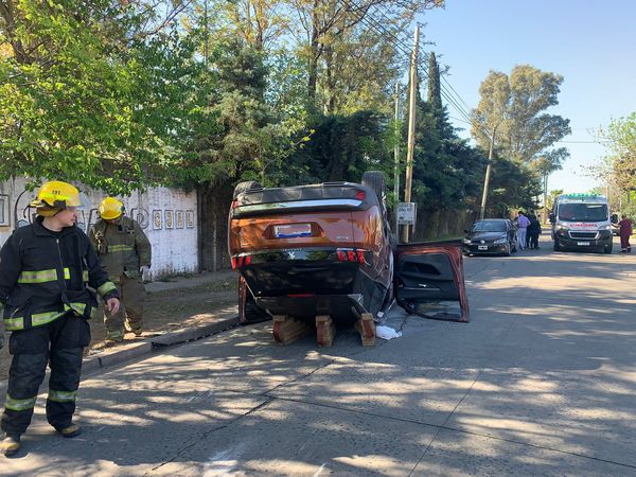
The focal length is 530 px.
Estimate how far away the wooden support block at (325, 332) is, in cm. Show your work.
Edges: (324, 315), (326, 346)
Actual span: about 38.0 cm
Span in pixels = sqrt((326 - 324)^2 + (346 - 315)^2) = 31 px
Depth = focal length * actual span / span in pixels = 530 * 38.0 / 31 = 649.7 cm
